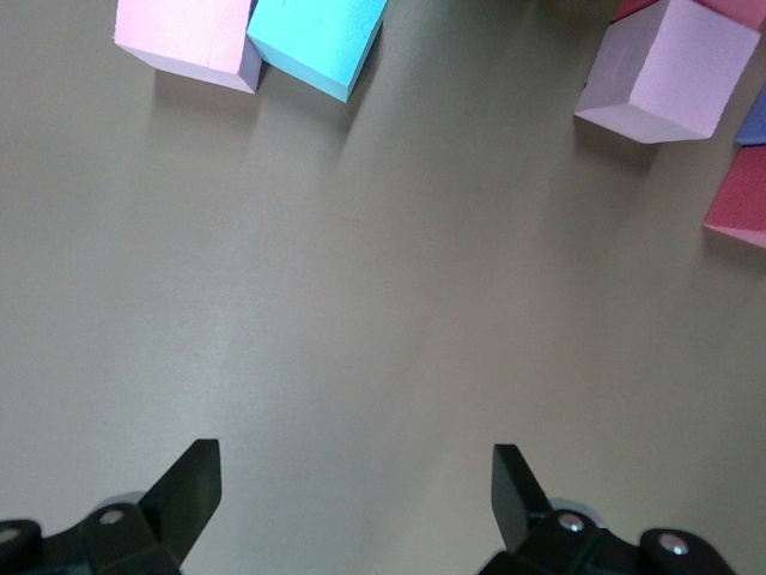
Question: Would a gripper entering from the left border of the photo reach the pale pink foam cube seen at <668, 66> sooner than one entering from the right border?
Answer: No.

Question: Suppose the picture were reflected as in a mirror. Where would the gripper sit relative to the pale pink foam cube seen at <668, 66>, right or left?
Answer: Right.

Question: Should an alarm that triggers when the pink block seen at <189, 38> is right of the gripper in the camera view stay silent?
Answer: Yes.

